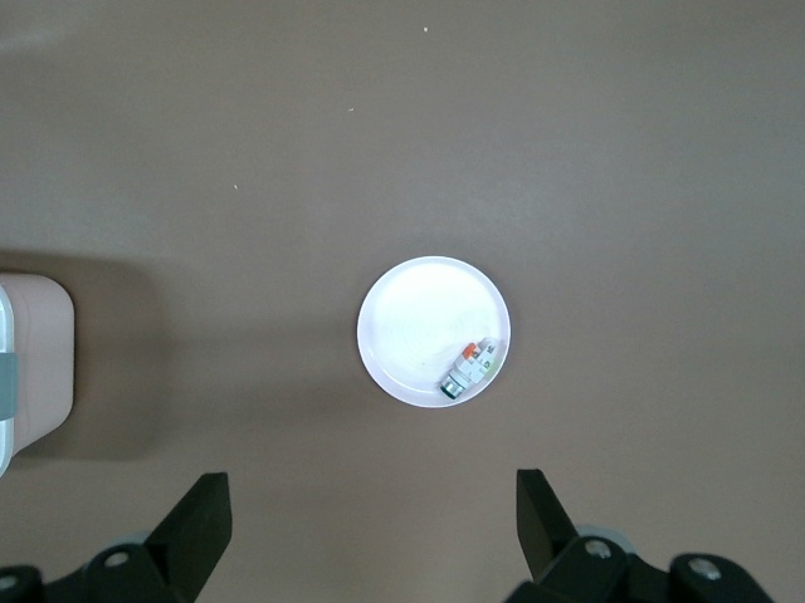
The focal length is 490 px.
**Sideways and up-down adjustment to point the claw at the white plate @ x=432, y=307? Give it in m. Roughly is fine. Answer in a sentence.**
You'd go 0.05 m to the right and 0.00 m up.

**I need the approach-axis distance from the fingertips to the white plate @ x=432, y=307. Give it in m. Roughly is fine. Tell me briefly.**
0.44 m forward.

